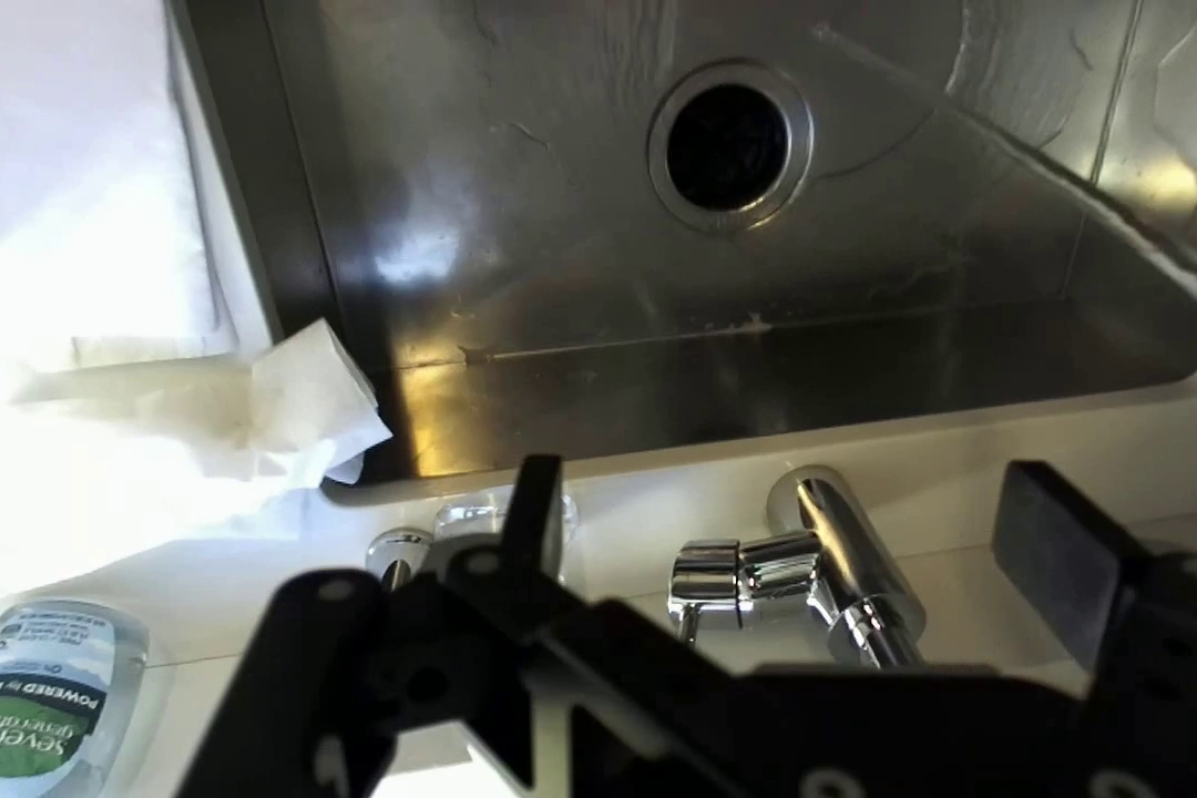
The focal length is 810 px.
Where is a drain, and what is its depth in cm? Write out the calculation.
Position in the image: (732, 131)
Opposite edges: (730, 62), (730, 231)
Apparent span = 231 - 62 = 169 px
True span ≈ 11.4 cm
Depth = focal length * true span / apparent span = 810 * 11.4 / 169 = 54.6 cm
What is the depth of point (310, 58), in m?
0.492
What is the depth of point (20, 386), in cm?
39.0
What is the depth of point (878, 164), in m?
0.586
